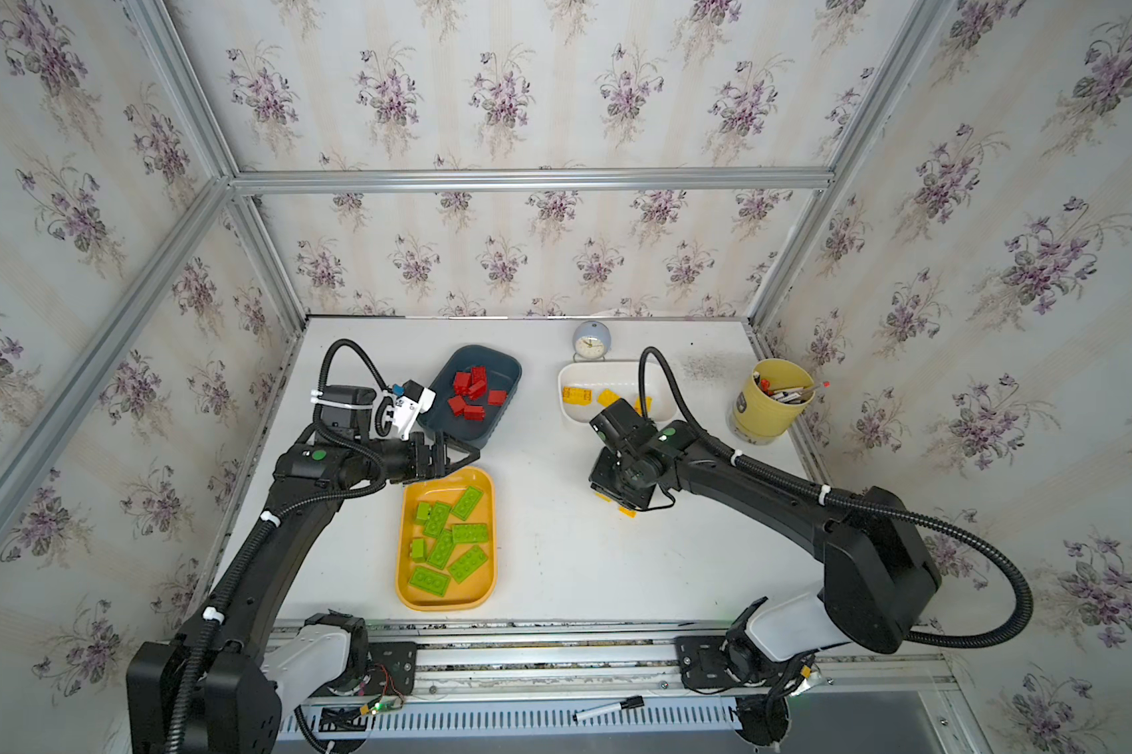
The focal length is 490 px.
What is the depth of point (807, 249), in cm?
109.8
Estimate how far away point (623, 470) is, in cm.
71.9
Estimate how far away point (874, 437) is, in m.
0.917
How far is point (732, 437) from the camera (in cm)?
102.7
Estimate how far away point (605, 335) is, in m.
1.116
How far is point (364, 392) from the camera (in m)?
0.635
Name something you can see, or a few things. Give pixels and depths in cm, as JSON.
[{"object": "green lego brick", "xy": [461, 533], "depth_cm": 85.8}, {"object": "yellow pen cup", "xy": [775, 392], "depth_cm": 98.7}]
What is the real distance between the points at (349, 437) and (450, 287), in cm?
68.8
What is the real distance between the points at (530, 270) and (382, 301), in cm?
38.9
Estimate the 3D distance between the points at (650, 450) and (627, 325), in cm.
70.4
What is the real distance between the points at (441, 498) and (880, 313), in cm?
88.9
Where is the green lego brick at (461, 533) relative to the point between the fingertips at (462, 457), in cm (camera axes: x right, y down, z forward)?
-1.4, 15.5, 10.7
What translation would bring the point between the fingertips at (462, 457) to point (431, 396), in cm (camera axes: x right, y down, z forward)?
-4.6, -9.6, -2.0
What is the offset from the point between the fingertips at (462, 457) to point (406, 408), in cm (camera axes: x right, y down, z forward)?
-7.9, -7.8, -3.7
